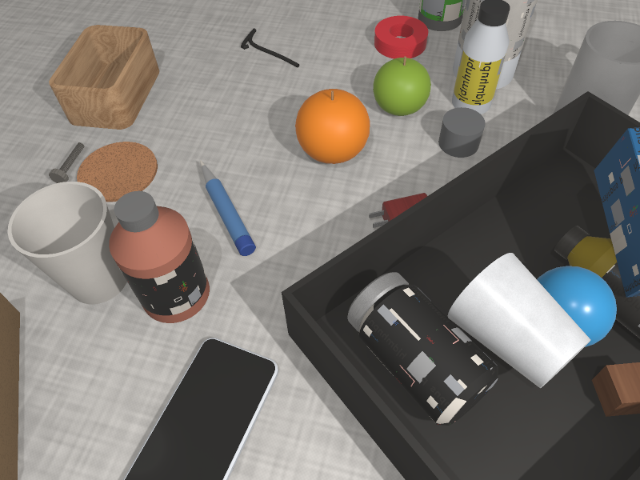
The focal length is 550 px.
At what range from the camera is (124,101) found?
630 millimetres

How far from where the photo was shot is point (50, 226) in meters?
0.49

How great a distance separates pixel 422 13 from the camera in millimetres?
747

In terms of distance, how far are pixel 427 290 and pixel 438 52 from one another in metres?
0.37

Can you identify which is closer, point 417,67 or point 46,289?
point 46,289

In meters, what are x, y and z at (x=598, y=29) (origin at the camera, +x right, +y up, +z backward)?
(0.290, 0.220, -0.570)

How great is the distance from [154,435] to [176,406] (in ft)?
0.09

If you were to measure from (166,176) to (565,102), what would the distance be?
0.45m

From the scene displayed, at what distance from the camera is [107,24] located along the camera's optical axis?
0.78 metres

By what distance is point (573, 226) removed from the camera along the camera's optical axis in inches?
21.48

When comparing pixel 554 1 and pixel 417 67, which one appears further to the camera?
pixel 554 1

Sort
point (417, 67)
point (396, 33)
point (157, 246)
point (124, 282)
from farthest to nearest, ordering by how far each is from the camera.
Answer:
1. point (396, 33)
2. point (417, 67)
3. point (124, 282)
4. point (157, 246)

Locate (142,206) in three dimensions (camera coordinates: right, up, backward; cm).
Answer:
(-13.4, 2.5, -41.1)

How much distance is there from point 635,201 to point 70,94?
573 mm

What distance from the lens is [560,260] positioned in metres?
0.52

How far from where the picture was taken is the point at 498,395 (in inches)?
17.61

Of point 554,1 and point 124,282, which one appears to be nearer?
point 124,282

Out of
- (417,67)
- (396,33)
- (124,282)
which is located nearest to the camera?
(124,282)

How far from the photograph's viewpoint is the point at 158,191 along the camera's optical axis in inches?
23.30

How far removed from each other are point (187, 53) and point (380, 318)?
1.620ft

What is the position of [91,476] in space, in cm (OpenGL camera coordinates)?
(-17.7, -18.3, -42.3)

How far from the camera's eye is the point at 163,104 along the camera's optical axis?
2.216ft

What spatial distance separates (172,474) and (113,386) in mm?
97
